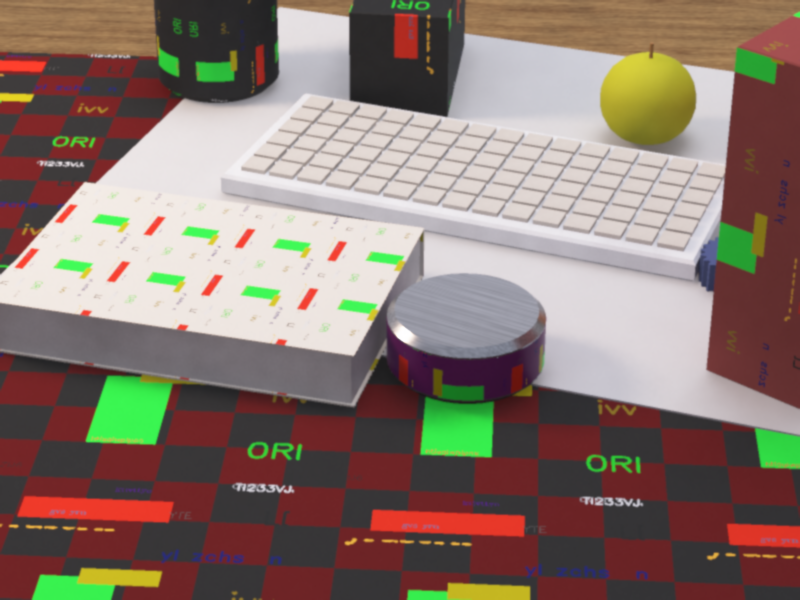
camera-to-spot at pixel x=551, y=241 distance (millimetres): 1204
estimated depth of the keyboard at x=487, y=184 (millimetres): 1258
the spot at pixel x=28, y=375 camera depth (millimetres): 1098
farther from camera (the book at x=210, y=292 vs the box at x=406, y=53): box
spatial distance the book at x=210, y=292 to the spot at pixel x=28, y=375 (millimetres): 107
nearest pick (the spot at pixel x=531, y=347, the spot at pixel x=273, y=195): spot at pixel x=531, y=347
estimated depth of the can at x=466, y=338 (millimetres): 1063
